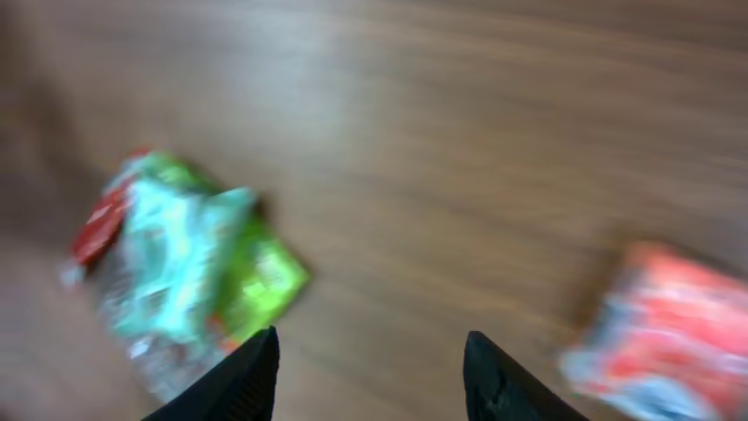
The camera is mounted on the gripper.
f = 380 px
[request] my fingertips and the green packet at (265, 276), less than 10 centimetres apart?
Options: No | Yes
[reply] No
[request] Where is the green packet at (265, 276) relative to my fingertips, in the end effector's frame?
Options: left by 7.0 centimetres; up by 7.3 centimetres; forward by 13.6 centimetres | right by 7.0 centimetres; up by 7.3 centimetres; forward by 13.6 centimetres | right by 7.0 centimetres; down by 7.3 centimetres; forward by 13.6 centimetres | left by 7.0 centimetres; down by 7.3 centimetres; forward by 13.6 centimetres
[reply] left by 7.0 centimetres; down by 7.3 centimetres; forward by 13.6 centimetres
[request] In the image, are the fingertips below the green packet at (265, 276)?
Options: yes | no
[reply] yes
